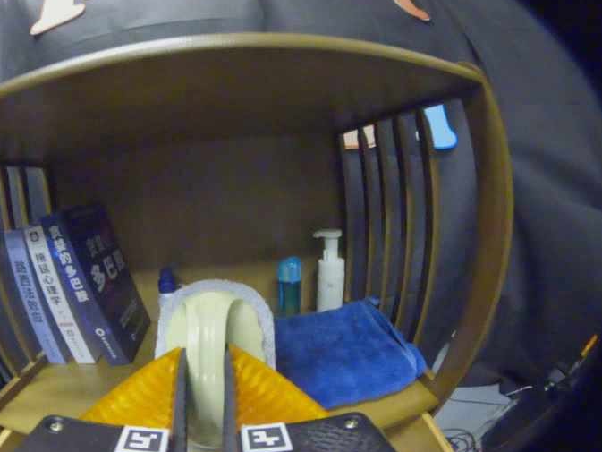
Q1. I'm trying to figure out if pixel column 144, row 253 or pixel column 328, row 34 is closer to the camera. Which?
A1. I'd say pixel column 144, row 253.

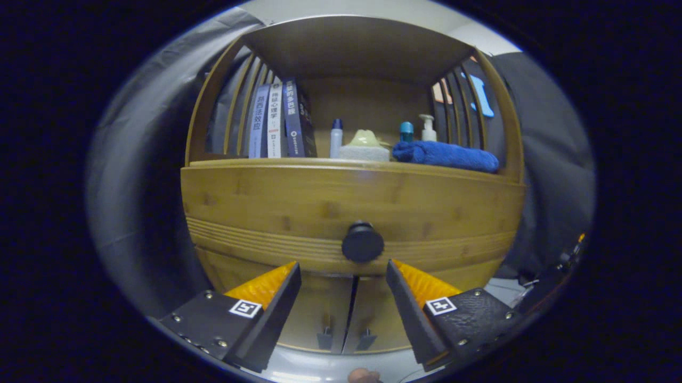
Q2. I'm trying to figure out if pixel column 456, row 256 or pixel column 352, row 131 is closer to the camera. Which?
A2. I'd say pixel column 456, row 256.

